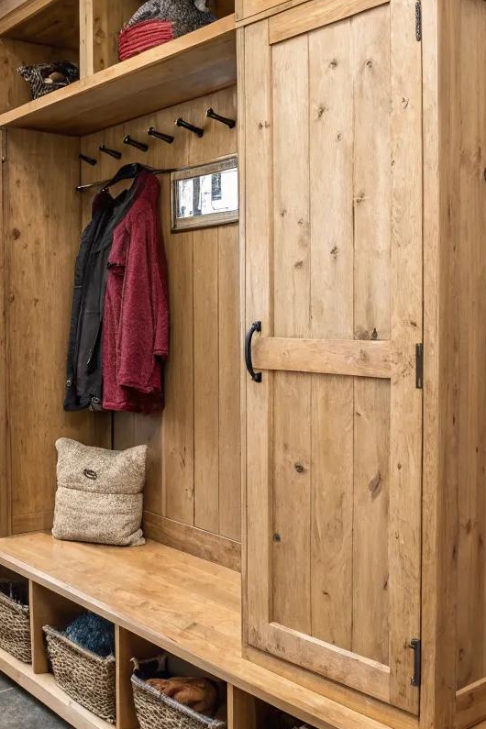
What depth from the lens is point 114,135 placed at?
3318 millimetres

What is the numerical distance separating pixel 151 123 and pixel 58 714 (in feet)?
7.30

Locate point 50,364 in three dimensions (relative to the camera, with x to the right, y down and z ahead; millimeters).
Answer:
(-828, 0, 3424)

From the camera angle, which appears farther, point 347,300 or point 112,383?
point 112,383

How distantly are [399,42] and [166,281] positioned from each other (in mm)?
1552

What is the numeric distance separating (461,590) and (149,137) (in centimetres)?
213

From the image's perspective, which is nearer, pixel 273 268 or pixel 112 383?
pixel 273 268

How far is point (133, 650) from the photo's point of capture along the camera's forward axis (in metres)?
2.59

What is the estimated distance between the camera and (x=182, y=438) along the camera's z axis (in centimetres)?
305

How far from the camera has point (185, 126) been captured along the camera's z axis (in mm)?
2731

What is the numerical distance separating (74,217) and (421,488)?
2330mm

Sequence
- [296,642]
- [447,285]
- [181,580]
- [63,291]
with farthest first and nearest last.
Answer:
1. [63,291]
2. [181,580]
3. [296,642]
4. [447,285]

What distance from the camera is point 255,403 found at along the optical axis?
2.03 m

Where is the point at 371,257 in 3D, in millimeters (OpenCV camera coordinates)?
(280, -233, 1748)

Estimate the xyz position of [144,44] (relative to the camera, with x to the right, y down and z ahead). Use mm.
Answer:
(-311, -1008, 2519)

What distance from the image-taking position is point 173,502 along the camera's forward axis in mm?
3113

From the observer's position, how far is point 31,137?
334cm

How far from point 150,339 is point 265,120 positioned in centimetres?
120

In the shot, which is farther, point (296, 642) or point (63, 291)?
point (63, 291)

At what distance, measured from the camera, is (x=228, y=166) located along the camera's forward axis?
2794 mm

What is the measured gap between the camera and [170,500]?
123 inches

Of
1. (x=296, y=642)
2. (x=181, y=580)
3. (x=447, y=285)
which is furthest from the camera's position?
(x=181, y=580)

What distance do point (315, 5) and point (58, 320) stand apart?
6.49 ft
